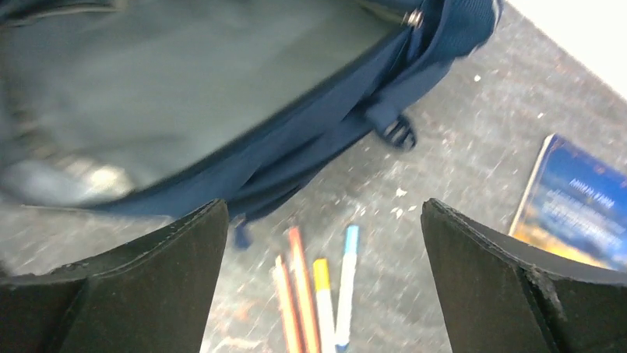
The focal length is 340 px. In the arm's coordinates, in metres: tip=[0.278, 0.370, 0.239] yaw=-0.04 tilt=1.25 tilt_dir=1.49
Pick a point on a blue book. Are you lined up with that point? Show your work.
Blue book: at (581, 214)
Where the gripper would land if lowered straight down: (302, 255)
Offset right in the picture ≈ 0.336 m
Offset up in the picture ≈ 0.049 m
Picture right, in the arm's axes = (cos(yaw), sin(yaw)) = (cos(-0.04), sin(-0.04)) = (0.999, -0.040)
Picture up, in the arm's axes = (-sin(yaw), cos(yaw)) = (0.040, 0.999)
Move = offset right * picture right + offset up * picture up = 0.336 * (0.999, -0.040) + 0.049 * (0.040, 0.999) = (0.338, 0.036) m
New position = tip + move = (0.278, 0.370) + (0.338, 0.036) = (0.616, 0.406) m
Distance to move = sqrt(0.338^2 + 0.036^2) = 0.340 m
Lined up (within 0.02 m)? 0.340 >= 0.02, so no
